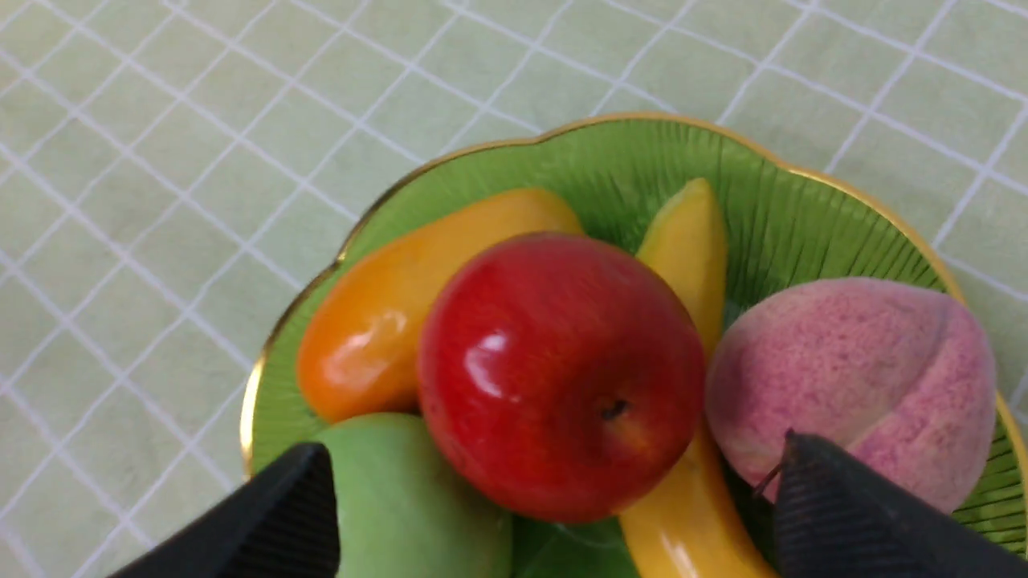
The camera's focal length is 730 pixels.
To set a block down between the peach and the apple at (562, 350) in the image, which side of the peach should it go on, left or right?
Answer: left
With the origin at the peach and x increasing to the left in the image, is the apple's x coordinate negative or positive?
Answer: positive
